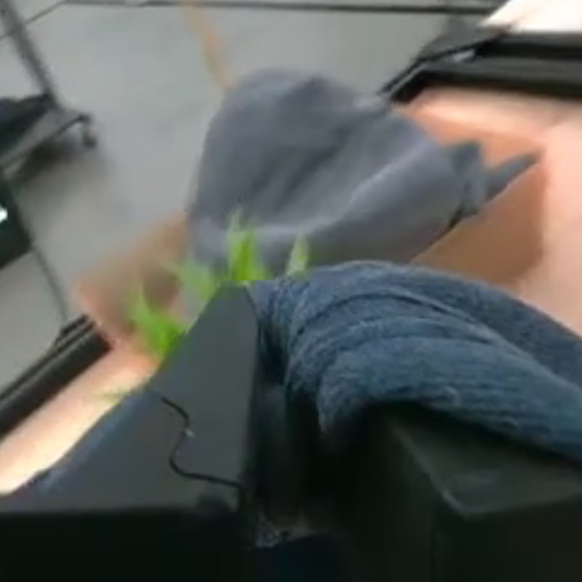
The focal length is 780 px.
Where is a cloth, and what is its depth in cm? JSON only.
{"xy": [334, 177], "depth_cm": 41.9}
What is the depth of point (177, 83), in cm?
325.2
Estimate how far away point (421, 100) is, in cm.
67.2
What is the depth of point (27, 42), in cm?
313.1
